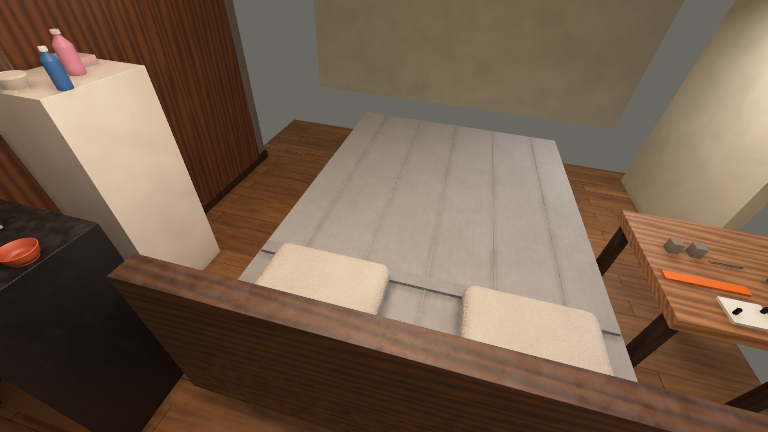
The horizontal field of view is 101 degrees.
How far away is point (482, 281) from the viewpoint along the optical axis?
1586mm

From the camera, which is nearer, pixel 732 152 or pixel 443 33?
pixel 732 152

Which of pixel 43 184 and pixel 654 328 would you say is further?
pixel 43 184

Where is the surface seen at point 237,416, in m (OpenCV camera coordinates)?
(-0.748, 1.024, 1.627)

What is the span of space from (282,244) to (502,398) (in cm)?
124.5

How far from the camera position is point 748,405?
61.56 inches

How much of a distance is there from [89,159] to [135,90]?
1.327 feet

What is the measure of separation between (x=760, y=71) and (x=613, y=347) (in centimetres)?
232.2

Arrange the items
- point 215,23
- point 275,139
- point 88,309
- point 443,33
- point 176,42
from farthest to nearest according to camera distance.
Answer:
point 443,33, point 275,139, point 215,23, point 176,42, point 88,309

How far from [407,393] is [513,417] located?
0.293m

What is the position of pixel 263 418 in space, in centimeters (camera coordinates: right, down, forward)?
(-61.5, 103.3, 162.6)

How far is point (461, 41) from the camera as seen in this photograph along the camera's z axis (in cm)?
446.4

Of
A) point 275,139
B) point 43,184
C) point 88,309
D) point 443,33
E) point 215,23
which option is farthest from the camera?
point 443,33

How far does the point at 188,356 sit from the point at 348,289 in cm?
65.8

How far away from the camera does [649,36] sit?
3.928m

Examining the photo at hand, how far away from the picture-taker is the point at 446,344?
84.6 cm

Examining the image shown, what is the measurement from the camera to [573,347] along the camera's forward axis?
47.32 inches

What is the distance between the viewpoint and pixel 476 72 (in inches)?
183.49

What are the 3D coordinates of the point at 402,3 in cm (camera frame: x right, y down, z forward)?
(25.3, -290.7, 435.9)

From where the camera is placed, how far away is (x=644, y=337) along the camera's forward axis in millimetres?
1479

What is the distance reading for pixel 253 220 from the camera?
2758mm

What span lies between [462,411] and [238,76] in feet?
10.006
